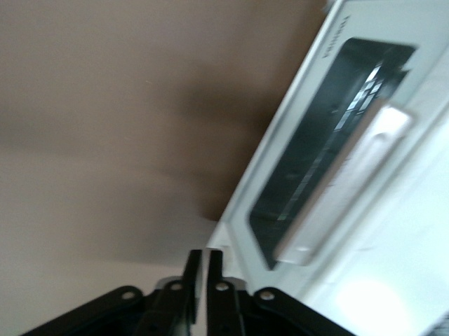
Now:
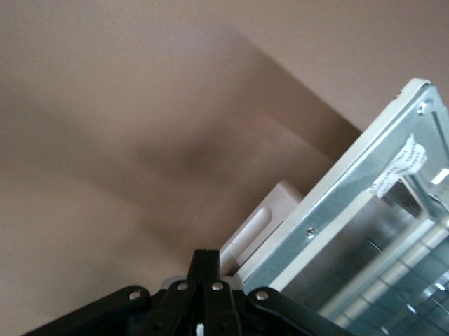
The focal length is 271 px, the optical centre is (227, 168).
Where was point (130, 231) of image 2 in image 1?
[99, 103]
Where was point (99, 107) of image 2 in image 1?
out of view
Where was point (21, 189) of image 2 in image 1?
[1, 83]
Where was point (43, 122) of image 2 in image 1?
out of view
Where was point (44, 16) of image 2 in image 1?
out of view
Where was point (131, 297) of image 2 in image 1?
on the gripper
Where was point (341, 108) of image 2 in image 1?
out of view
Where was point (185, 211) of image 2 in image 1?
[137, 77]
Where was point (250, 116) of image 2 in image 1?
out of view
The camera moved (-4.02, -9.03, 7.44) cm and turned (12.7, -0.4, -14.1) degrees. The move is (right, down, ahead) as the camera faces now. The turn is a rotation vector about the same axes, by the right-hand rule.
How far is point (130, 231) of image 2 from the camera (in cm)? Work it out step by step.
In image 1: (99, 103)
Lens distortion: small
Without the rotation = (99, 103) rotated by (-12.7, 0.4, 14.1) degrees = (118, 136)
Parallax in y = 136 − 231 = -95 px
Pixels from centre = 136 − 168 = -32 px
Depth = (focal length × move down − pixels from centre × move ahead) ÷ parallax = (271 × (-9.03) − (-32) × 7.44) ÷ (-95) = (-2447.13 − (-238.08)) ÷ (-95) = -2209.05 ÷ (-95) = 23.3 cm
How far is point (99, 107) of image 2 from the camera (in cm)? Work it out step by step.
In image 1: out of view, so can't triangulate
Estimated depth ≈ 19.1 cm
